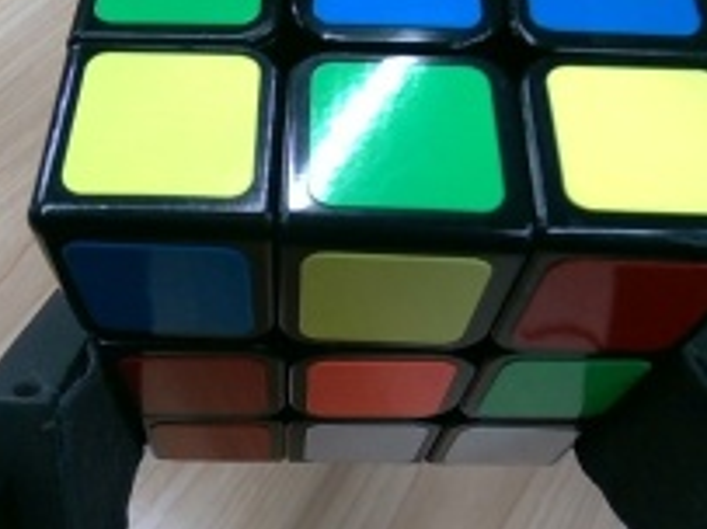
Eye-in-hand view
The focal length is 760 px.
**i need the depth for the cube at (405, 186)
Answer in millimeters. Leave out the unit.**
62

**i need the depth for the surface at (106, 391)
Answer in millimeters. Leave out the unit.**
79

**i need the depth for the surface at (423, 36)
Answer in millimeters. Leave out the unit.**
69

